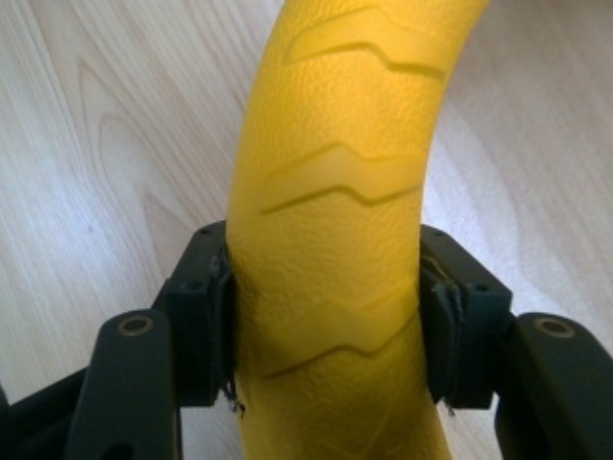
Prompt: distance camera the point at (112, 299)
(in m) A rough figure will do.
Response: The point at (112, 299) sits about 0.18 metres away.

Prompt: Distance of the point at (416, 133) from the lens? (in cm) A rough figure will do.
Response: Roughly 8 centimetres.

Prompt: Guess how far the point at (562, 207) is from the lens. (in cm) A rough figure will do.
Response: Depth: 17 centimetres.

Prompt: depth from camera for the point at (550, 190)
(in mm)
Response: The camera is 166 millimetres from the point at (550, 190).

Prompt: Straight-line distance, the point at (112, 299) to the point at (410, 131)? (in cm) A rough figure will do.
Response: 15 centimetres or so.

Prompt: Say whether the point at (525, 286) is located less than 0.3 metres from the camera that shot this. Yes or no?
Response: yes

